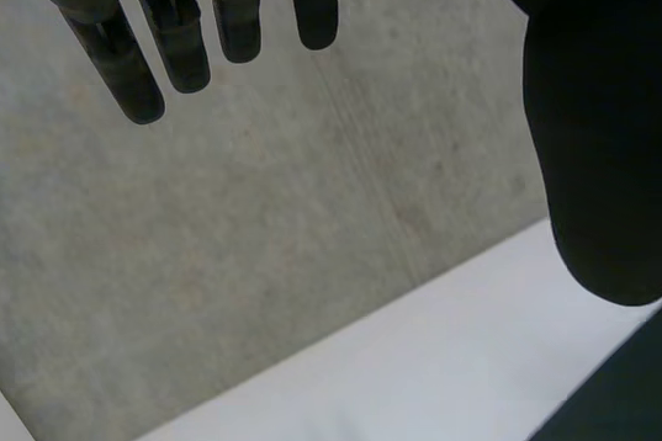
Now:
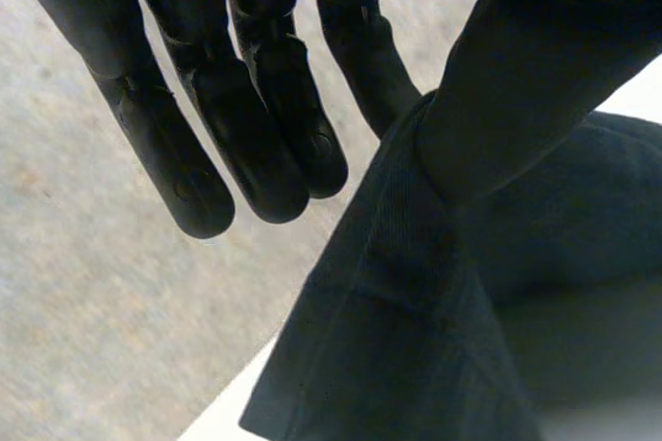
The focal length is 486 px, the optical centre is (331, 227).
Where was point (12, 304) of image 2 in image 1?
[81, 221]
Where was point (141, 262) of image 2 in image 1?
[214, 221]
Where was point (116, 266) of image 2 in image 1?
[190, 217]
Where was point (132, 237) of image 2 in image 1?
[215, 192]
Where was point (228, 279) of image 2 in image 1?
[293, 265]
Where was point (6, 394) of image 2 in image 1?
[46, 307]
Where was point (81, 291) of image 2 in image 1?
[149, 230]
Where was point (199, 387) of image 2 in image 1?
[228, 364]
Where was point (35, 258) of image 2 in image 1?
[117, 182]
